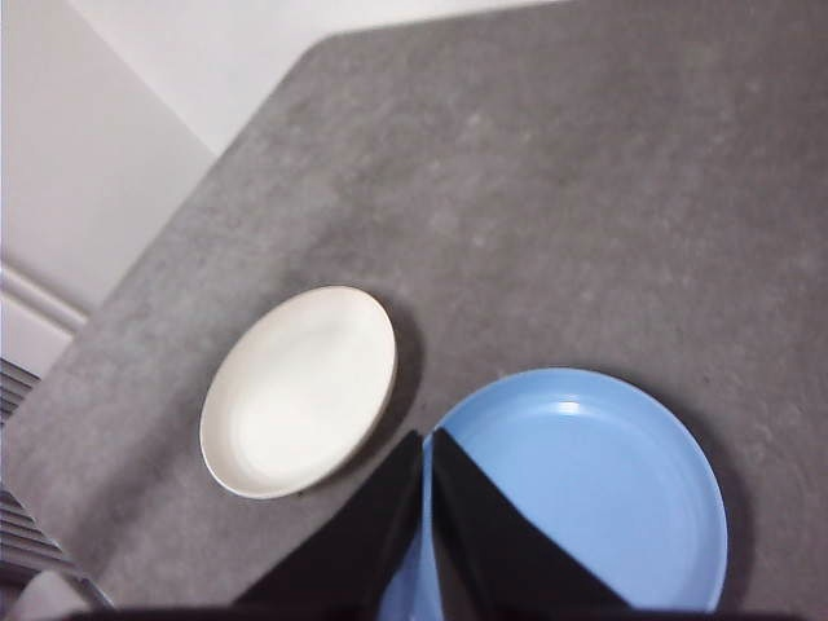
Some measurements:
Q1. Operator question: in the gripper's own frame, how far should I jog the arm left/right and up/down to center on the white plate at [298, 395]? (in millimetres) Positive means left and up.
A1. +114, -192

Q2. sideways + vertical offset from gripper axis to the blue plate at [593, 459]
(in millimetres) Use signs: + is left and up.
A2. -108, -154

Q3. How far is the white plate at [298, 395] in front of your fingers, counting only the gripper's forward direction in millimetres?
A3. 360

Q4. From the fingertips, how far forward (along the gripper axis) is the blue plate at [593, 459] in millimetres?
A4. 211

